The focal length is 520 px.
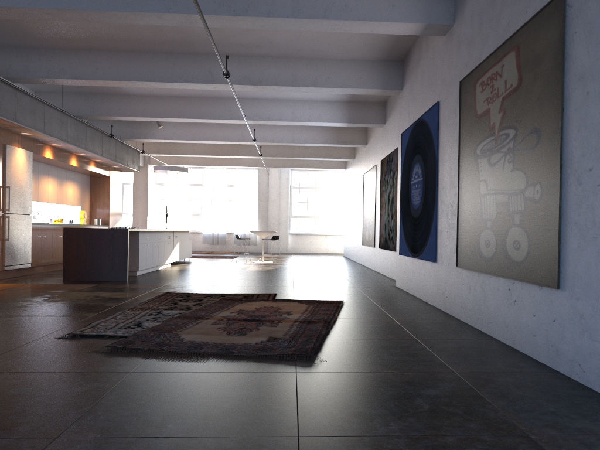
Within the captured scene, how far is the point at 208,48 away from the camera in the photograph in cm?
862

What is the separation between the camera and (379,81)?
9.08 m

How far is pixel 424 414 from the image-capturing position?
275 cm

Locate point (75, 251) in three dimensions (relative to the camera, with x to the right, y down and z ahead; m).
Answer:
(-4.45, 0.28, 9.35)

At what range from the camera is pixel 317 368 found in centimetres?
364

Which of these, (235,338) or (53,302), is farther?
(53,302)

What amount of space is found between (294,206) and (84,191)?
1063 centimetres

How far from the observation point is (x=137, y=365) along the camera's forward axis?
3643mm

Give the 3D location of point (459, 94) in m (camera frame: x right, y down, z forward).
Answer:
(1.58, -1.64, 5.98)

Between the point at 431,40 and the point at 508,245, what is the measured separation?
12.8ft

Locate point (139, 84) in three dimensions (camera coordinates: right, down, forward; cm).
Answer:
(-319, -264, 903)

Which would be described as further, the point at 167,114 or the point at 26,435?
the point at 167,114

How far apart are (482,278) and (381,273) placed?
6.99 metres

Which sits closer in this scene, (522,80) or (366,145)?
(522,80)

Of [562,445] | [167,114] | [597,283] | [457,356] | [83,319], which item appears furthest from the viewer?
[167,114]

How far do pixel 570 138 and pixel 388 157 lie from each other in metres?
8.00

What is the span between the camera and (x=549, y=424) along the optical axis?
2634 millimetres

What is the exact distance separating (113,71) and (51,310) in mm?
4622

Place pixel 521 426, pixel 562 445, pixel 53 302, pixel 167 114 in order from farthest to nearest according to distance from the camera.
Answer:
pixel 167 114, pixel 53 302, pixel 521 426, pixel 562 445

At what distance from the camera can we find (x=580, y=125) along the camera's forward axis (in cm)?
344

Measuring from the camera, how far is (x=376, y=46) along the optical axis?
27.5 ft

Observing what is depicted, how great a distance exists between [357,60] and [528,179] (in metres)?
5.64

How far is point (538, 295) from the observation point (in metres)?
3.99
